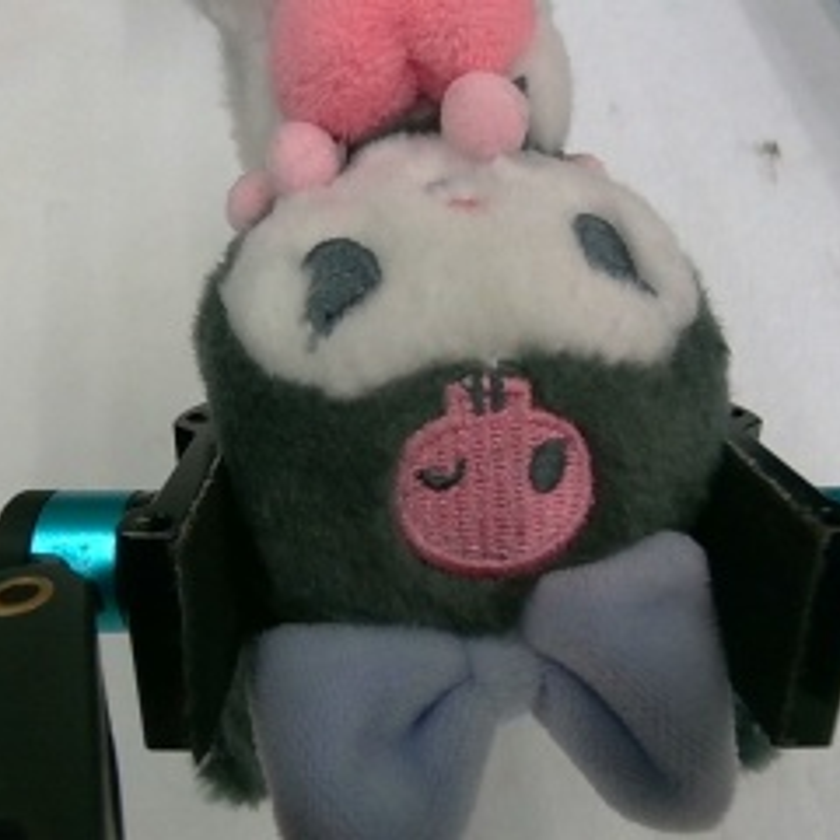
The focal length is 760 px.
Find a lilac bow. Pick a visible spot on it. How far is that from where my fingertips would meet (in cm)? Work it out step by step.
Where the fingertips would meet: pixel (437, 477), depth ≈ 11.2 cm
Lilac bow: pixel (379, 705), depth ≈ 6.2 cm
Forward = object depth - fingertip depth = 6.2 - 11.2 = -5.0 cm
Right of the fingertips ≈ -0.9 cm
Down from the fingertips ≈ 1.5 cm
Straight-line distance = √(forward² + right² + down²) = √((-5.0)² + (-0.9)² + 1.5²) = 5.3 cm
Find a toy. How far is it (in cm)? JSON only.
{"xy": [463, 355], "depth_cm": 6.1}
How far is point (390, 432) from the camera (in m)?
0.062
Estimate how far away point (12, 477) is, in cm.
18.5
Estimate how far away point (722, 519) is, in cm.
8.1
